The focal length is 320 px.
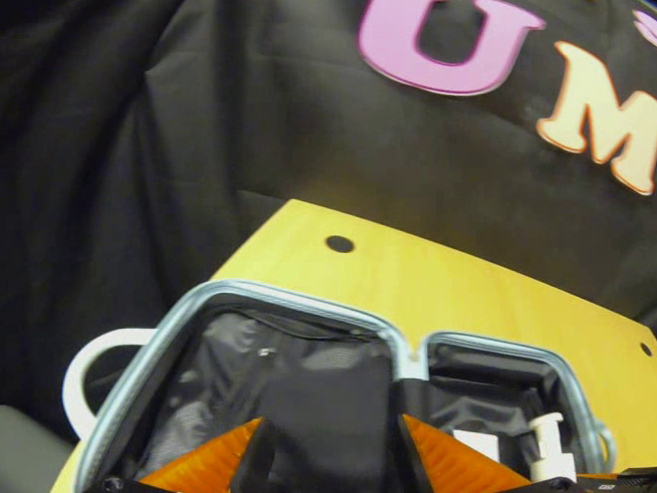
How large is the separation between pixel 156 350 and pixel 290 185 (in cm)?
50.7

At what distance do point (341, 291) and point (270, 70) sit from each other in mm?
496

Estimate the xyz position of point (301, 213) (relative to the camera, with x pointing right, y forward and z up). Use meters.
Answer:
(-0.056, 0.649, 0.077)

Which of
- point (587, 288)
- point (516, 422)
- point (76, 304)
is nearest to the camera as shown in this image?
point (516, 422)

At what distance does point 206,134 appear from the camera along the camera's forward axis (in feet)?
2.004

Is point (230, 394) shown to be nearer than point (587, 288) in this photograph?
Yes

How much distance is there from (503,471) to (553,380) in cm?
32.5

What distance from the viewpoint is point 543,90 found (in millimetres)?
429

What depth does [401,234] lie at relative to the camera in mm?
661

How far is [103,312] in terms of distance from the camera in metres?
0.575

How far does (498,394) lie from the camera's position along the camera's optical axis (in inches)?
11.68

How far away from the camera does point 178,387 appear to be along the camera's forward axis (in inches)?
8.95

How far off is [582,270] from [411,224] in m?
0.460

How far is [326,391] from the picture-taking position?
0.252 metres

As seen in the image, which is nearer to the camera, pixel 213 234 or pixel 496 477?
pixel 496 477

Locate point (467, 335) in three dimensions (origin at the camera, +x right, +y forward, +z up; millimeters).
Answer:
(148, 302, -103)

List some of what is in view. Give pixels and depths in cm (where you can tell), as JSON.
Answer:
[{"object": "tube", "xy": [478, 443]}, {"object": "pump bottle", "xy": [547, 440]}, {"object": "suitcase", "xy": [261, 296], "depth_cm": 31.3}]

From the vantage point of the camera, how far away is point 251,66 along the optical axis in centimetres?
53.0
